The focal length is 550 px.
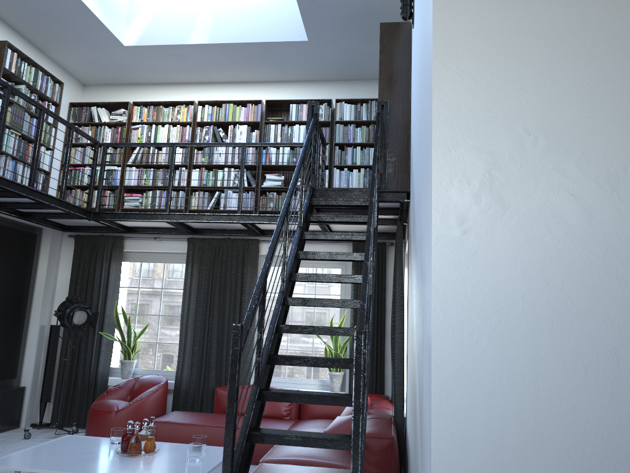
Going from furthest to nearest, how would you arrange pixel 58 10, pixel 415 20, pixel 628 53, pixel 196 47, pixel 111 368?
pixel 111 368
pixel 196 47
pixel 58 10
pixel 415 20
pixel 628 53

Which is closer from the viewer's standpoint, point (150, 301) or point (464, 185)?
point (464, 185)

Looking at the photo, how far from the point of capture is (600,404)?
183 cm

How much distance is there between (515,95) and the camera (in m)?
2.09

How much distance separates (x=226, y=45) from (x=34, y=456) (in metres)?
4.57

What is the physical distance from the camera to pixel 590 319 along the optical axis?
1.89 meters

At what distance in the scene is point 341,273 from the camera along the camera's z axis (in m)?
6.79

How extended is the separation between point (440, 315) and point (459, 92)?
2.82 feet

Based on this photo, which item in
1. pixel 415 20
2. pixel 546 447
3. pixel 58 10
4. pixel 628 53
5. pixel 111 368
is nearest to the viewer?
pixel 546 447

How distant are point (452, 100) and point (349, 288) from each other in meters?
4.69

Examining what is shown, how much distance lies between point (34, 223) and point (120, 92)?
84.8 inches

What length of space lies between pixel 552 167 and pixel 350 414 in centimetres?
372

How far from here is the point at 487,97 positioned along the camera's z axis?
2.10 meters

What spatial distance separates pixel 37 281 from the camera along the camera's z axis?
6913 mm

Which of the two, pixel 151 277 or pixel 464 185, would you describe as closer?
pixel 464 185

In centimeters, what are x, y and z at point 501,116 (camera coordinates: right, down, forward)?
(71, -38, 208)

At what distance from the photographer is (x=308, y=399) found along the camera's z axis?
287 centimetres

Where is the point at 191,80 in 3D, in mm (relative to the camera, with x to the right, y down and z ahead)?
(-1677, -1814, 7374)

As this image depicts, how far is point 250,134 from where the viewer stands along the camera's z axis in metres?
6.91

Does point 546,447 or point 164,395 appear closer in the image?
point 546,447

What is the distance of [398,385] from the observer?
15.6ft

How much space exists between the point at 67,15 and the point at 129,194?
219 cm

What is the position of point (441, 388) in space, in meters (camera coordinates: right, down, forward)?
(0.44, 0.61, 1.91)
